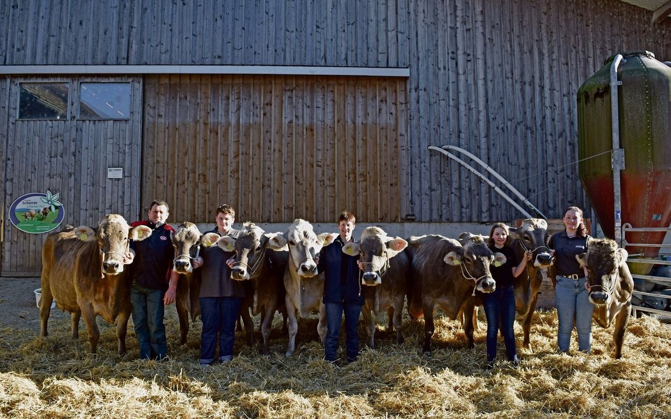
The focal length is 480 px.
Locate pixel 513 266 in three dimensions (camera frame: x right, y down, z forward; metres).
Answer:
(2.14, 0.69, 5.75)

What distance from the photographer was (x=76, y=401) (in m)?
4.10

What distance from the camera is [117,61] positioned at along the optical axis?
11266mm

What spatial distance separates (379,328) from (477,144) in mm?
6034

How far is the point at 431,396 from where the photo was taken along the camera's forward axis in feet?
14.3

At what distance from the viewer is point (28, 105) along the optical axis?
37.0ft

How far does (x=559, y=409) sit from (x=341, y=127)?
8233mm

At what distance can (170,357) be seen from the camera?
5.52 m

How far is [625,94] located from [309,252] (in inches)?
270

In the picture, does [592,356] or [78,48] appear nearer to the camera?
[592,356]

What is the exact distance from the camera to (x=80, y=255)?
5824mm

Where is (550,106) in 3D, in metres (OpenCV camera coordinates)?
(5.30, -2.55, 11.84)

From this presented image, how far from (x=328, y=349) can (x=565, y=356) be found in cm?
264

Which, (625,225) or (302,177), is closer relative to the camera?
(625,225)

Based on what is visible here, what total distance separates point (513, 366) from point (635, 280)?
15.1 ft

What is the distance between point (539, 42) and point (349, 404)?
1090cm

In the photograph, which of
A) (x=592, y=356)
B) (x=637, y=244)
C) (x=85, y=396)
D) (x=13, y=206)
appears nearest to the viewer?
(x=85, y=396)

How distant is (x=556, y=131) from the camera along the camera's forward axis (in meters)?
11.8

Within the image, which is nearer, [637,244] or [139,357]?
[139,357]

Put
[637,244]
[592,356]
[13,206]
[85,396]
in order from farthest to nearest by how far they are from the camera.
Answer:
[13,206], [637,244], [592,356], [85,396]

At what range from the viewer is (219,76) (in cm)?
1133

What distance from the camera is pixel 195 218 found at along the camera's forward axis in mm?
11086

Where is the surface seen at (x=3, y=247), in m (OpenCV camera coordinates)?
(-7.58, 0.88, 10.97)
